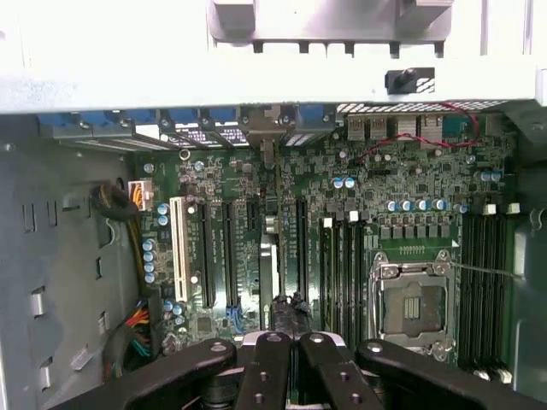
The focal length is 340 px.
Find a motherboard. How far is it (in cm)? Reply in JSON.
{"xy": [348, 225], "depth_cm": 28.1}
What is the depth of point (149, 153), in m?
0.276
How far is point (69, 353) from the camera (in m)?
0.190
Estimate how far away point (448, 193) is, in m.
0.285
